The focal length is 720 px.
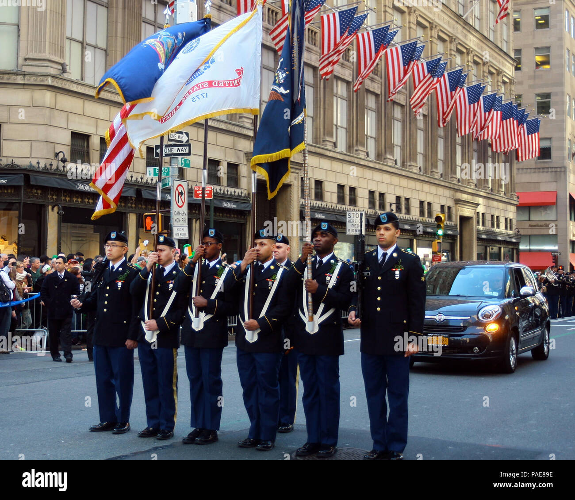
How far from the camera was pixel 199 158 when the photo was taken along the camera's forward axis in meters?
27.0

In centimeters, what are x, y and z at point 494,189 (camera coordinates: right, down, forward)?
(1718, -504, 5938)

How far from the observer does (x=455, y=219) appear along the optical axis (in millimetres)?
49625

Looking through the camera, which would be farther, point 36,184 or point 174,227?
point 36,184

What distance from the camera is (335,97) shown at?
3638cm

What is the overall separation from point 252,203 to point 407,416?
8.79 feet

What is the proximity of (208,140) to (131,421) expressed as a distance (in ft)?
65.5

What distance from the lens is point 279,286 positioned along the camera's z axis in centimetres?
720

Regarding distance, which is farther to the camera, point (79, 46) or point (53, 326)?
point (79, 46)

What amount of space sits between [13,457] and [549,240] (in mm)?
70841

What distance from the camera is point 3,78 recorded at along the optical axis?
21.0 m

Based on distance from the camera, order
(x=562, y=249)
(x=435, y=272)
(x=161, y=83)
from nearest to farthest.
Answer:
(x=161, y=83), (x=435, y=272), (x=562, y=249)

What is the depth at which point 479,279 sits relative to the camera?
43.1ft

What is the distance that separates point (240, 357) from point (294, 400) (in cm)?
120

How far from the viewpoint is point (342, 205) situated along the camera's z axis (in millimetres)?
35875

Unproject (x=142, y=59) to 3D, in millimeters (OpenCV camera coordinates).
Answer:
(-1767, -2321, 8711)

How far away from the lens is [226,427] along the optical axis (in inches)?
320

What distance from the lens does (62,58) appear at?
21.8 m

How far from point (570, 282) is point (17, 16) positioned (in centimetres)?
2580

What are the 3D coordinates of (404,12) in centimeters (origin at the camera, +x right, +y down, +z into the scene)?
(705, -1431, 4319)

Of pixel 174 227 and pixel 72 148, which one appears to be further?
pixel 72 148

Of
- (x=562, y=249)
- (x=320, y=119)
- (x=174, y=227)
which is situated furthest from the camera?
(x=562, y=249)

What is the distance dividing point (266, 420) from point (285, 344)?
110 cm
